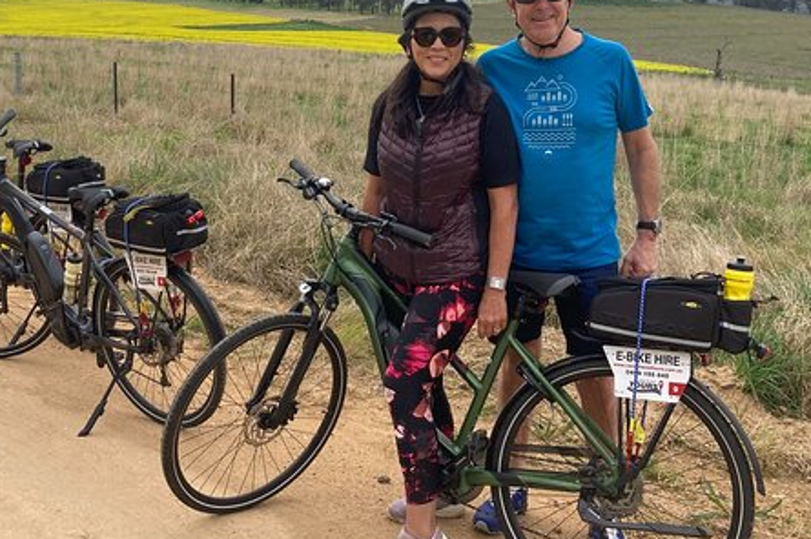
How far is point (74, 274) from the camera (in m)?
4.641
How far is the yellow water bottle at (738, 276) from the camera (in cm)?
269.5
